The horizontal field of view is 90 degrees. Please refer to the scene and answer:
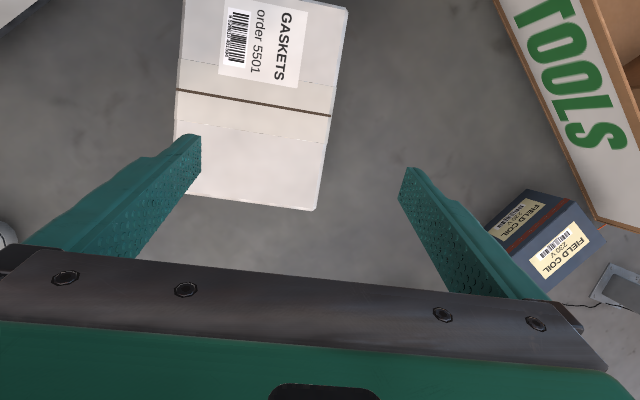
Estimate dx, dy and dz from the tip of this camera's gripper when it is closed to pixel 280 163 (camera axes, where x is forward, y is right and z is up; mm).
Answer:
(54, -22, 10)

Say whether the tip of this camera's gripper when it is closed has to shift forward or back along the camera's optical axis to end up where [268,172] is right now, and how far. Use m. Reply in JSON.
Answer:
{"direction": "forward", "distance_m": 0.055}

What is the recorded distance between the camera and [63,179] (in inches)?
17.33

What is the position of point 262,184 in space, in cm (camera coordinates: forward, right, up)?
(26.4, -4.7, 1.3)

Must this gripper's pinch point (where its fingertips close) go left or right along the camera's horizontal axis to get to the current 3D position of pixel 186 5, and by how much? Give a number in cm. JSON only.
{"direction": "left", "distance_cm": 8.6}

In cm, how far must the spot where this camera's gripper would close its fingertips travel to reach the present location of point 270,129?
6.6

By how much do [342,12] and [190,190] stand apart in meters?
0.180

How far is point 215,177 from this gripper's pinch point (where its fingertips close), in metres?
0.091

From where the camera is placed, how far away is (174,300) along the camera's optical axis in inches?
2.61

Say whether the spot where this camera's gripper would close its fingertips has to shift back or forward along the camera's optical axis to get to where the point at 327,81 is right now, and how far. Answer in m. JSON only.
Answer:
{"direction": "forward", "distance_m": 0.044}

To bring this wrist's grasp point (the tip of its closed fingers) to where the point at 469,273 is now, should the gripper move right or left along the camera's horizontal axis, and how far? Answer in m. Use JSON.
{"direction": "right", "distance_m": 0.068}

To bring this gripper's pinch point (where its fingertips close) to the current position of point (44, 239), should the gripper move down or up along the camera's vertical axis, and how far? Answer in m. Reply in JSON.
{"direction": "down", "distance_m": 0.031}

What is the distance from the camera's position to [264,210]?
1.552 ft

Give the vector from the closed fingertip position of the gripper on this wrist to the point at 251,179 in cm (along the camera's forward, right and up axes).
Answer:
(5.5, -4.6, -0.3)

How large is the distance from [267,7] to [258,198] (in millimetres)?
143

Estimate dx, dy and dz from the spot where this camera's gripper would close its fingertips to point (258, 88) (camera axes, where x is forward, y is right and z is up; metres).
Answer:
(0.040, -0.038, 0.065)

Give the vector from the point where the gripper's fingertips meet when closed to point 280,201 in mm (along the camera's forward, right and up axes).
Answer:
(61, -23, -21)

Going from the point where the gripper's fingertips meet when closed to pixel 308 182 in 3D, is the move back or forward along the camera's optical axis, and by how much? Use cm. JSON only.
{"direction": "forward", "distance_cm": 6.0}

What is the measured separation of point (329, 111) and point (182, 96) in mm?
112

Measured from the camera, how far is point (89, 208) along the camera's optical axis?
10.8 cm
